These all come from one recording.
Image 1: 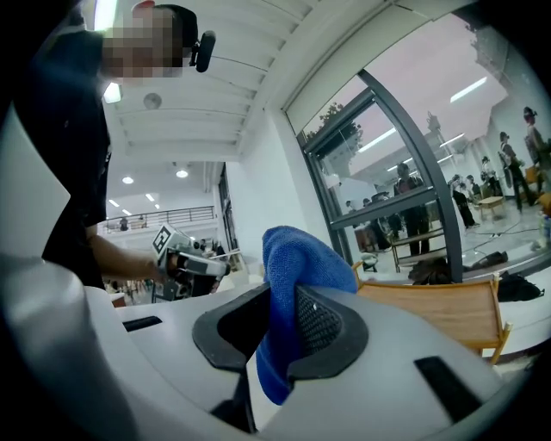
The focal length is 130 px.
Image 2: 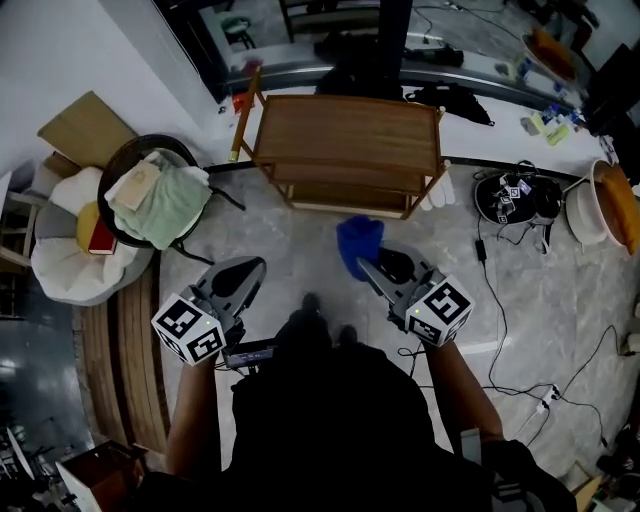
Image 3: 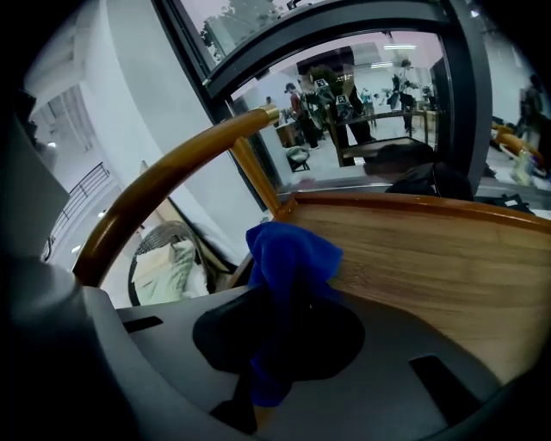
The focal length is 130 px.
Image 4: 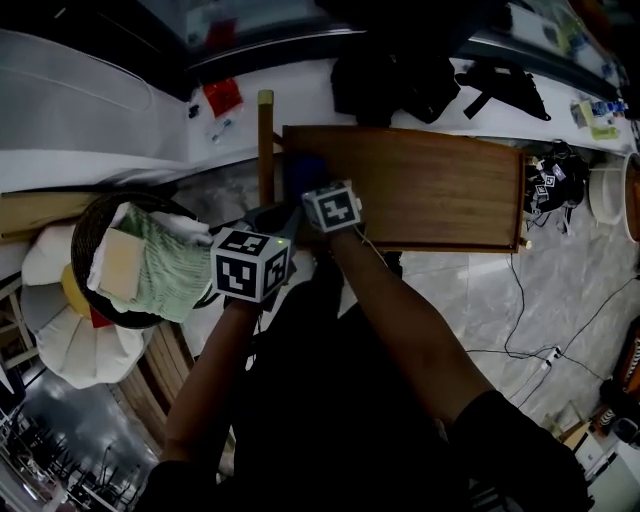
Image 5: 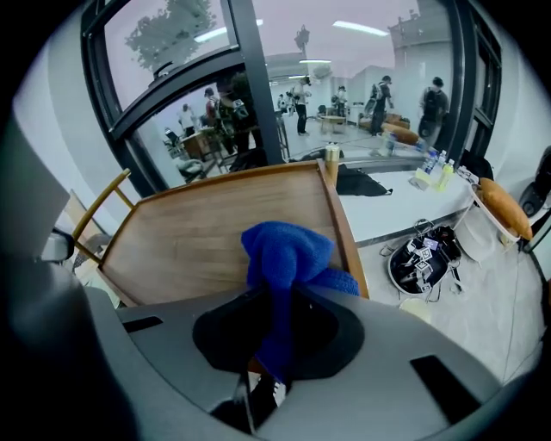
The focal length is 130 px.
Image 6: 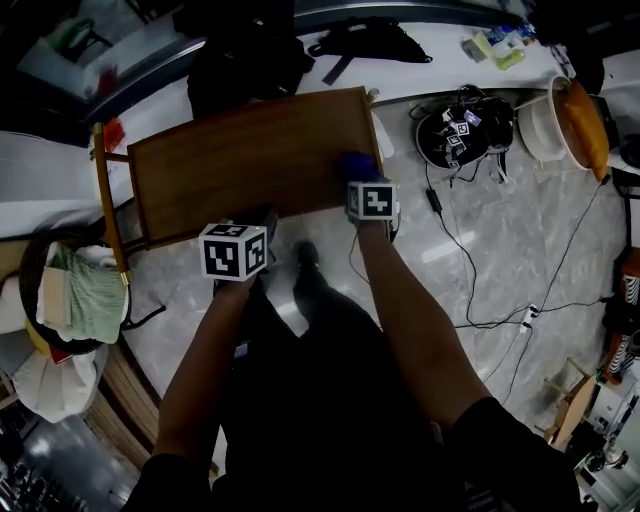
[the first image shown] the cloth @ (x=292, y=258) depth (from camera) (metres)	0.10
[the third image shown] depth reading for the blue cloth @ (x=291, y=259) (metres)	0.10
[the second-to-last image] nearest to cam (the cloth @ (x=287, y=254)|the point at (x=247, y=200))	cloth @ (x=287, y=254)
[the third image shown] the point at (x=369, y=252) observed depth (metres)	0.10
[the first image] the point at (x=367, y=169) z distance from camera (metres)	0.88
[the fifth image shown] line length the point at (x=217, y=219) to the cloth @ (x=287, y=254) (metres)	0.16
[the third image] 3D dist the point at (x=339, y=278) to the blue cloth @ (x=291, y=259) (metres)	0.05
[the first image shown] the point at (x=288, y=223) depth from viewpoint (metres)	1.26
